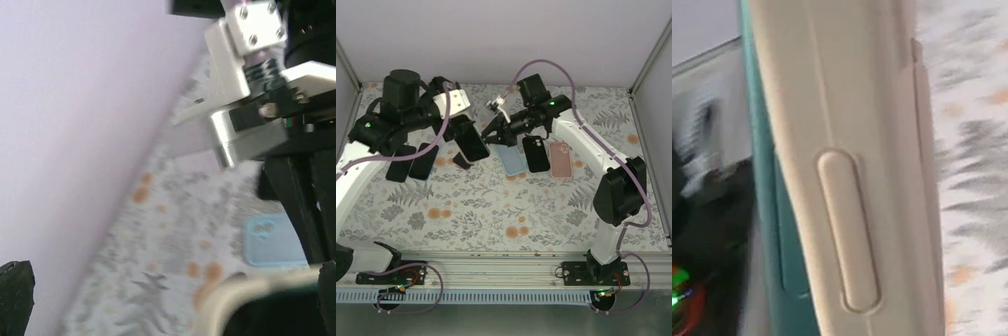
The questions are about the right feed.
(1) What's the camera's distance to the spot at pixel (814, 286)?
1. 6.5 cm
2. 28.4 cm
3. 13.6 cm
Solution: 1
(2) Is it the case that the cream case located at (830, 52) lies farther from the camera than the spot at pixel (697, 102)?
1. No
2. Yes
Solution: 1
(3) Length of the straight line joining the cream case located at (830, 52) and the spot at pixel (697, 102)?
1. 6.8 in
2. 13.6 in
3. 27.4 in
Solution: 3
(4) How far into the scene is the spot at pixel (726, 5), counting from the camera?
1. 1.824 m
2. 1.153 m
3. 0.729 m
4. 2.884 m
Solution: 3
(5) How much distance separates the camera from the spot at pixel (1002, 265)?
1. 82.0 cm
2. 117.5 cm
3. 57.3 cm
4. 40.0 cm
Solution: 4
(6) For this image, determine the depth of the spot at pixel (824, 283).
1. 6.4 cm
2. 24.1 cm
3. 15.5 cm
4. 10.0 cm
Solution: 1
